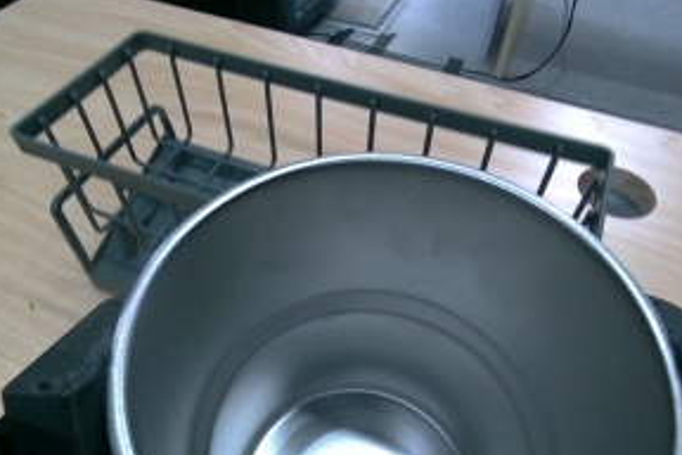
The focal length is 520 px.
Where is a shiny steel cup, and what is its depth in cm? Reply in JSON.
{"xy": [396, 399], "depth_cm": 11.9}
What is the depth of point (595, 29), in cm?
175.9
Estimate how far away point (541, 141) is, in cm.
21.6
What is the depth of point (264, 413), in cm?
11.2
